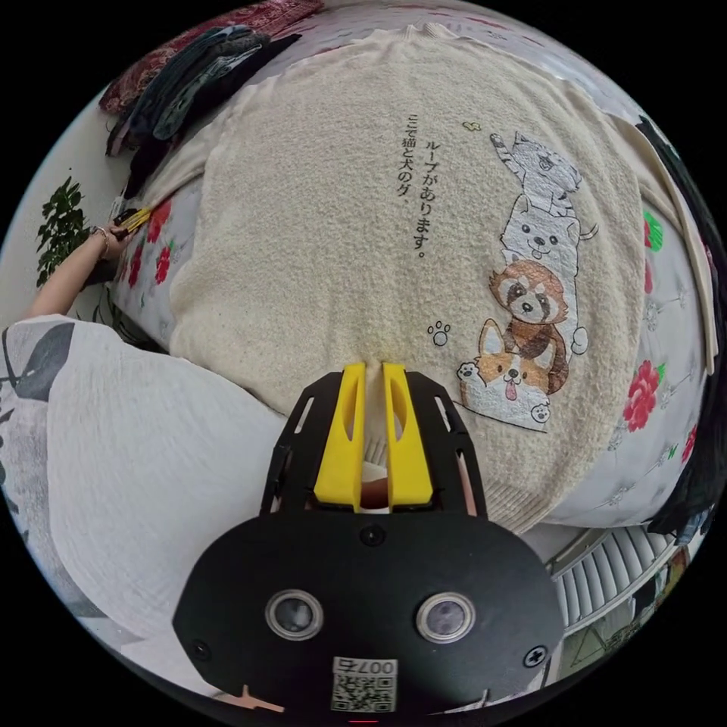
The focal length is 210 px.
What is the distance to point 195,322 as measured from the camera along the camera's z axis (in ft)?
0.717

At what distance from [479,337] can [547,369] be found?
0.207ft

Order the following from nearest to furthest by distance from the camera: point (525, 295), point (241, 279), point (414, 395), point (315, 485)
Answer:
point (315, 485), point (414, 395), point (525, 295), point (241, 279)

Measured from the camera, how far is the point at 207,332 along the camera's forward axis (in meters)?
0.213

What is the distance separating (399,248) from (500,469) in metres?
0.201

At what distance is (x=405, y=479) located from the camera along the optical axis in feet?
0.204

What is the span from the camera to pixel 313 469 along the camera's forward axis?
0.066 metres

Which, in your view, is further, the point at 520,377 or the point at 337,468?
the point at 520,377

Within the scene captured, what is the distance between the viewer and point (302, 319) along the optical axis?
17.9cm

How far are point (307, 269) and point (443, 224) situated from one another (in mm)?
117

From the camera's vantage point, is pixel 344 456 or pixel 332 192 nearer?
pixel 344 456

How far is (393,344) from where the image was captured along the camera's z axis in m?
0.161

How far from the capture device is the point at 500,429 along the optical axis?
14.5cm

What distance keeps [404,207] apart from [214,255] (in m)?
0.205

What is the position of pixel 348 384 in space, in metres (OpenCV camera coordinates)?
(-0.006, 0.007, 0.103)

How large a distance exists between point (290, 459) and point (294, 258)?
0.169 m

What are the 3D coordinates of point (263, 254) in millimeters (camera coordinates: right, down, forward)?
(-95, -112, 177)

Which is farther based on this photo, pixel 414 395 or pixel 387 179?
pixel 387 179

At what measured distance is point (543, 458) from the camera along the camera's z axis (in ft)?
0.441

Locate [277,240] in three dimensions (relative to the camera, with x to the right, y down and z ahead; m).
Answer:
(-0.079, -0.123, 0.171)

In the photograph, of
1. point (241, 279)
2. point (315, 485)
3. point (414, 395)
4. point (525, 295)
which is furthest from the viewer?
point (241, 279)

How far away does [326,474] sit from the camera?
6.5cm

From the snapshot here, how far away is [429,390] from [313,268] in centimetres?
14.1
